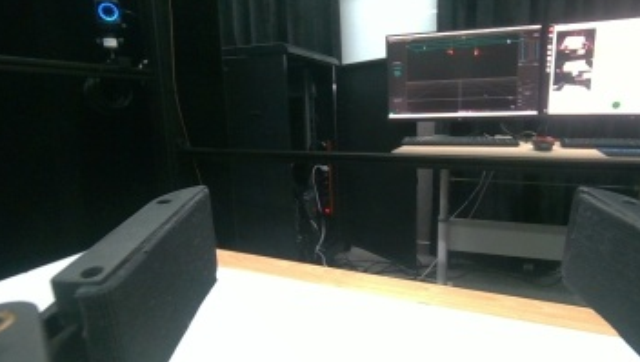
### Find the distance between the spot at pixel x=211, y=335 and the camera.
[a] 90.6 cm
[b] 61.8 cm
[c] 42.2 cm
[c] 42.2 cm

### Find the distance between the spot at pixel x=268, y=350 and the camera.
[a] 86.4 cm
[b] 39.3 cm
[b] 39.3 cm

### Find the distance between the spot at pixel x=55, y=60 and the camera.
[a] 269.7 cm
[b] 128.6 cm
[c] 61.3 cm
[b] 128.6 cm

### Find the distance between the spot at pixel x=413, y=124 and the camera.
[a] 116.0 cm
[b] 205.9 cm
[b] 205.9 cm

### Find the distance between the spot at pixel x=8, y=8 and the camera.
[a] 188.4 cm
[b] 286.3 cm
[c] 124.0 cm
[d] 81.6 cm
[c] 124.0 cm

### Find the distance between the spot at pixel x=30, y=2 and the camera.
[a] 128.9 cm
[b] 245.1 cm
[a] 128.9 cm

